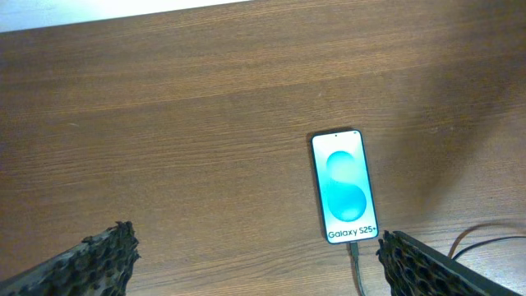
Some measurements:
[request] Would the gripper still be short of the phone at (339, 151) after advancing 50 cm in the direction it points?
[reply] No.
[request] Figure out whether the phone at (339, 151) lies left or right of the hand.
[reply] Right.
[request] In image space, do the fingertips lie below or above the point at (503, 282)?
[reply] Above.
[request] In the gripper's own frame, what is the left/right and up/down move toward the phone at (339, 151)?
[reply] 11.2 cm to the right; 10.6 cm down.
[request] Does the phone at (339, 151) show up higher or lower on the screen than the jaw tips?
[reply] Higher.
